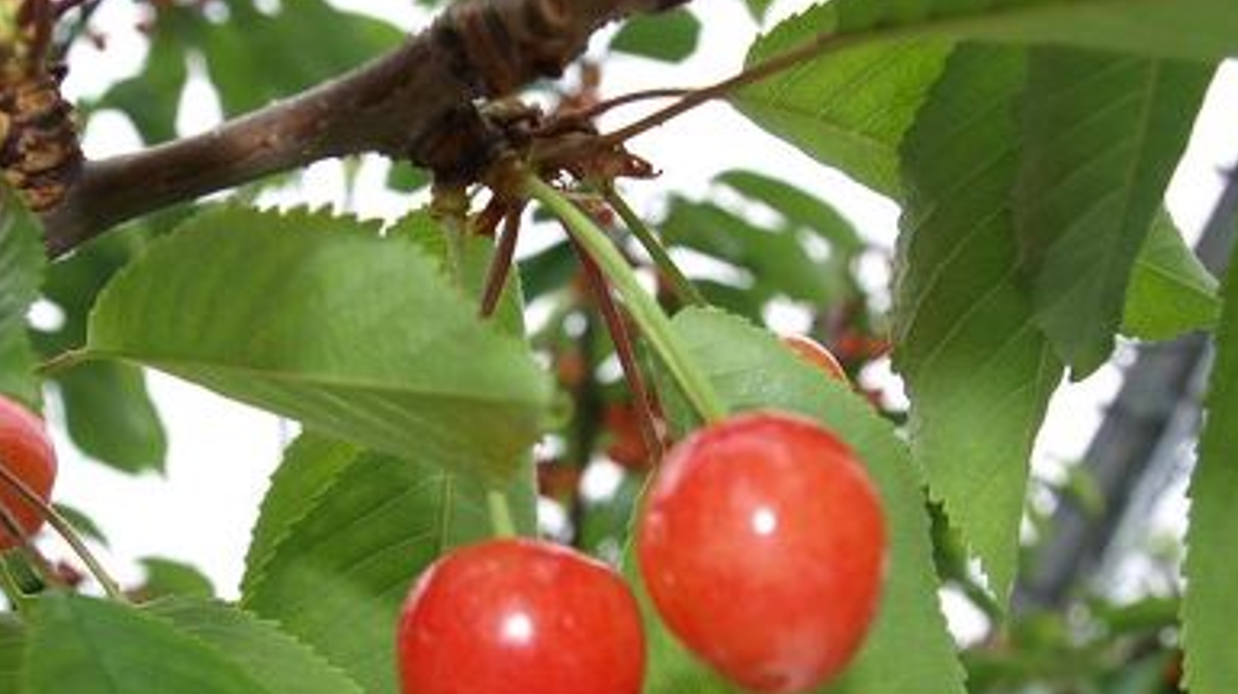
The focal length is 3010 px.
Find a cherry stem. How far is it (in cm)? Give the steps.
Location: (631, 297)
Opposite edges: (528, 175), (721, 419)
Size in pixels = √((721 − 528)² + (419 − 175)²) = 311 px
Physical size ≈ 2.7 cm
Depth = focal length × physical size ÷ size in pixels = 3010 × 2.7 ÷ 311 = 26.1 cm
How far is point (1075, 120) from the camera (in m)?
0.275
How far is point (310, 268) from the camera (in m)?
0.257
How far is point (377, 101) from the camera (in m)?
0.275
